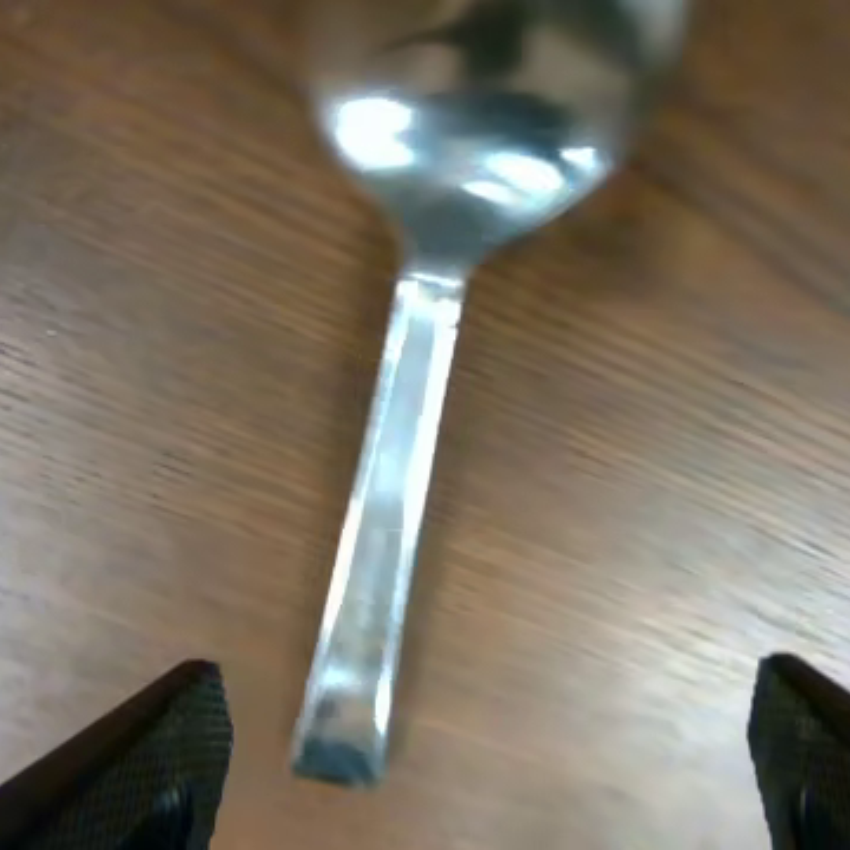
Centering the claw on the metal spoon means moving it 0.0 inches to the left and 2.7 inches up.
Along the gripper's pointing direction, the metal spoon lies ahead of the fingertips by 1.1 inches.
